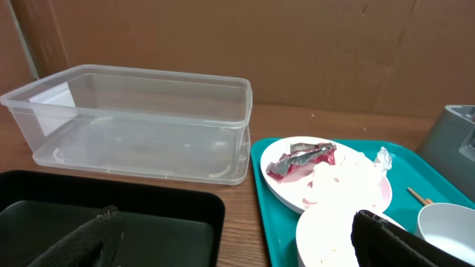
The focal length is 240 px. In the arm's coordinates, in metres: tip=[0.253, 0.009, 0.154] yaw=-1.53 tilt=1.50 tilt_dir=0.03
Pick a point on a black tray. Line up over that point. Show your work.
Black tray: at (50, 202)
Where the gripper would land: below the picture
Error right in the picture ≈ -0.217 m
Error up in the picture ≈ 0.146 m
Picture right, in the arm's axes = (cos(yaw), sin(yaw)) = (cos(-1.53), sin(-1.53)) = (0.041, -0.999)
Picture up, in the arm's axes = (-sin(yaw), cos(yaw)) = (0.999, 0.041)
Move = error right * picture right + error up * picture up = -0.217 * (0.041, -0.999) + 0.146 * (0.999, 0.041) = (0.137, 0.223) m
Goal = tip + move = (0.253, 0.009) + (0.137, 0.223) = (0.390, 0.232) m
Length of the move = sqrt(0.137^2 + 0.223^2) = 0.262 m
Lined up before moving (within 0.02 m)? 0.262 >= 0.02, so no
